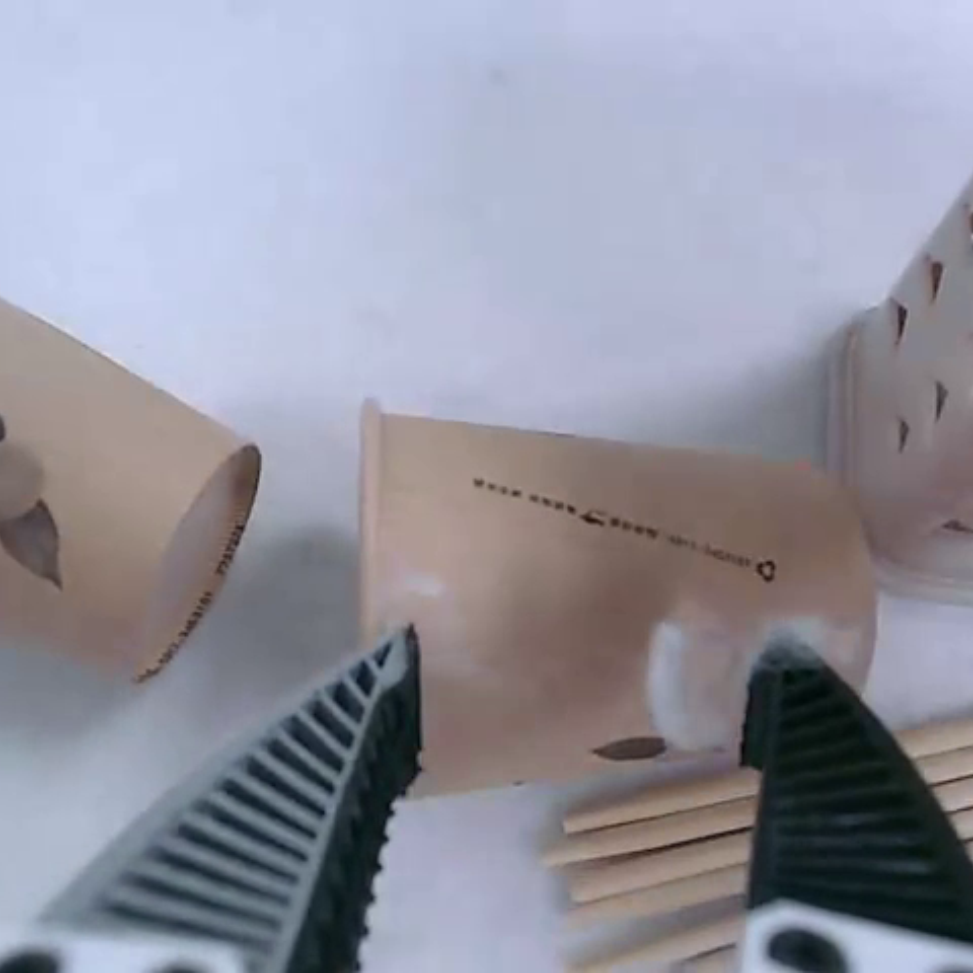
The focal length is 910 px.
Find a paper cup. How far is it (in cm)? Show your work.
Pixel: (613, 588)
Opposite edges: (359, 600), (876, 600)
Size in pixels = 876 - 359 = 517 px
Physical size ≈ 8.4 cm
Depth = focal length · physical size / size in pixels = 910 · 8.4 / 517 = 14.8 cm
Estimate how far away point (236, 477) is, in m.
0.184
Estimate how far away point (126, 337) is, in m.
0.226
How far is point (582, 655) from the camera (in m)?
0.139
